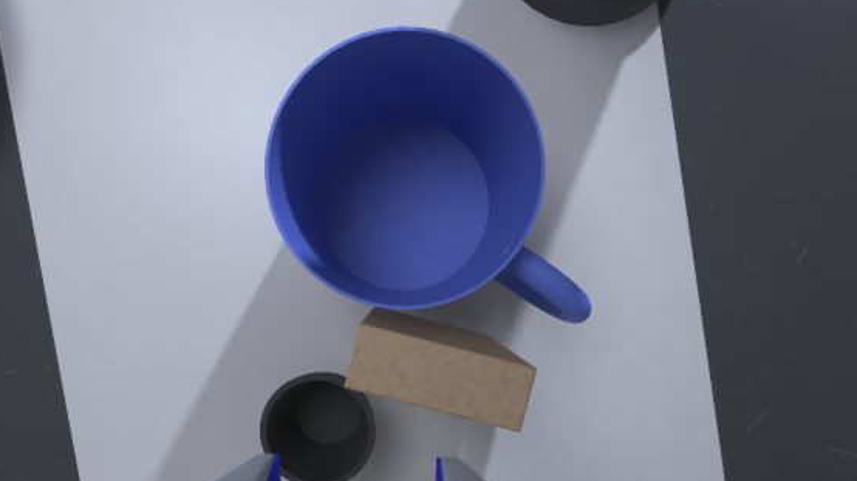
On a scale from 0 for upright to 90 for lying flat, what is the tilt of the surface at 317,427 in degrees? 90 deg
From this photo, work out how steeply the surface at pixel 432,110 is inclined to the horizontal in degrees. 87 deg
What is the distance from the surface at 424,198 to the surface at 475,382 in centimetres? 12.1 cm
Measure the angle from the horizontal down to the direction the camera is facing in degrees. 86 deg
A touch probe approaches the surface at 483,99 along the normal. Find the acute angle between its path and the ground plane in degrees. 1 deg
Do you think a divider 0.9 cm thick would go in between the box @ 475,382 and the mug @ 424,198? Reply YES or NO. NO
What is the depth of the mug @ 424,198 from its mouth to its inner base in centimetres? 9.2 cm
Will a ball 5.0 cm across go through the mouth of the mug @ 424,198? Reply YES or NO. YES
